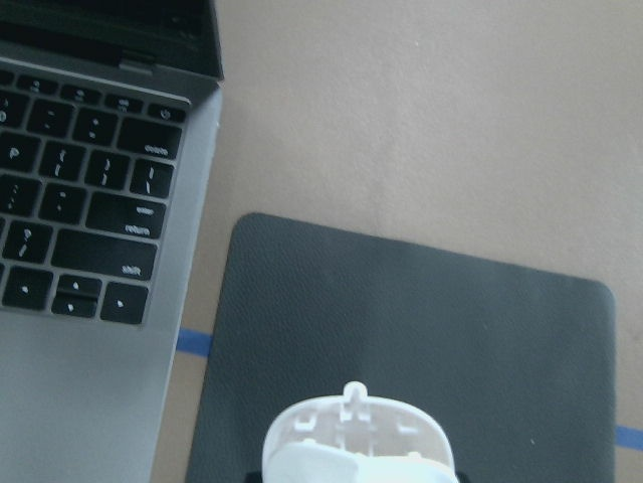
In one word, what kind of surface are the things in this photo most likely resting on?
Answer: Table
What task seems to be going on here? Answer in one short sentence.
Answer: The gripper is hovering over a dark mat, but no clear task can be seen.
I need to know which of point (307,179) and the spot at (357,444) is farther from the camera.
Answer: point (307,179)
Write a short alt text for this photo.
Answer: Laptop beside a dark mat, with a white gripper at the bottom edge
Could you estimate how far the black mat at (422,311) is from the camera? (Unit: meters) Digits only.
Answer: 0.230
